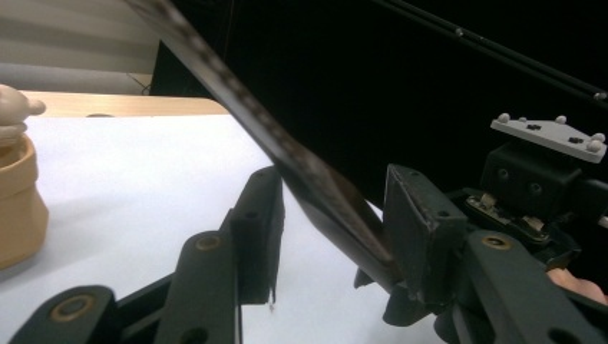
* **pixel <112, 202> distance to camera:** 27.5 centimeters.
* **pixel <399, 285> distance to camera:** 12.9 centimeters.
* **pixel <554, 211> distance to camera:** 17.0 centimeters.
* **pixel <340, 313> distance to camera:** 28.3 centimeters.
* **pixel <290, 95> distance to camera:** 123.8 centimeters.
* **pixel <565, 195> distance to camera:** 16.8 centimeters.
